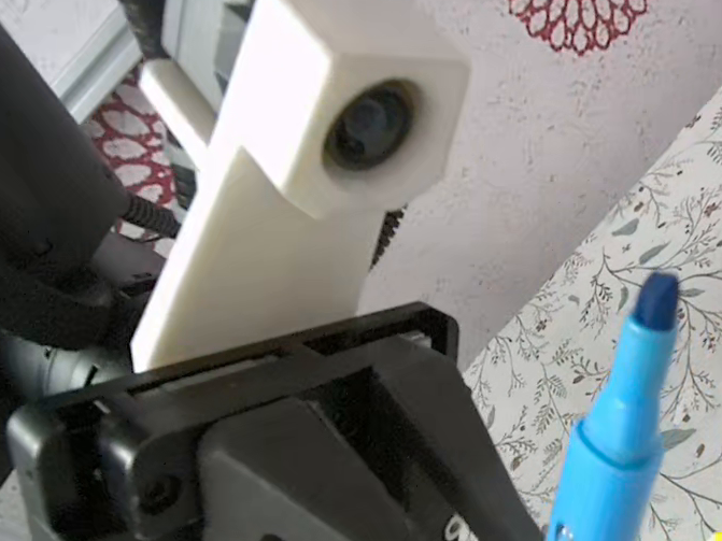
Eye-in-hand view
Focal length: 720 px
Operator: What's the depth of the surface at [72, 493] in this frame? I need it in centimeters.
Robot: 14.8 cm
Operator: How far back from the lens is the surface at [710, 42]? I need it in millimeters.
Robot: 729 mm
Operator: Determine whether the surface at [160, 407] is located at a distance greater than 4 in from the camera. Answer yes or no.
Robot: yes
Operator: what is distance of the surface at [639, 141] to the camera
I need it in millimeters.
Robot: 752 mm
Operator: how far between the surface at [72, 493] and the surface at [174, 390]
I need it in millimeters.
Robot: 24 mm
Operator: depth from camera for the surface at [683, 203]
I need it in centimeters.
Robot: 59.2 cm
